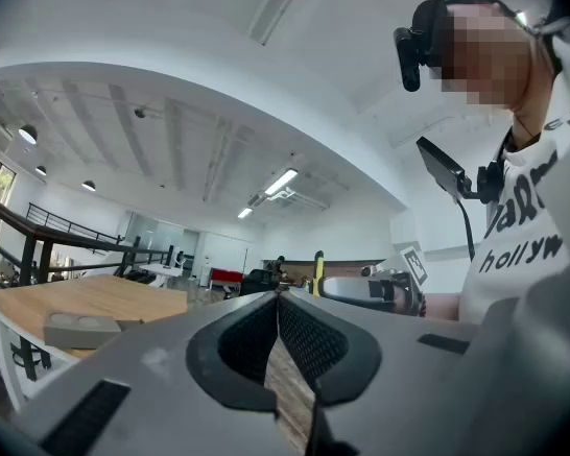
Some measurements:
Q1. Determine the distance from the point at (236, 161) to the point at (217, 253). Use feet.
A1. around 12.0 ft

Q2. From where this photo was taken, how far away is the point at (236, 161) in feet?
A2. around 11.8 ft

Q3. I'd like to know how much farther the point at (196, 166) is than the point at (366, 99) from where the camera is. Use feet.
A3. around 7.8 ft

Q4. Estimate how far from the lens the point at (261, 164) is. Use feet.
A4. around 11.9 ft

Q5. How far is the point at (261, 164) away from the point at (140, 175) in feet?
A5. around 17.7 ft

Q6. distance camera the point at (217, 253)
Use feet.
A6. around 18.7 ft

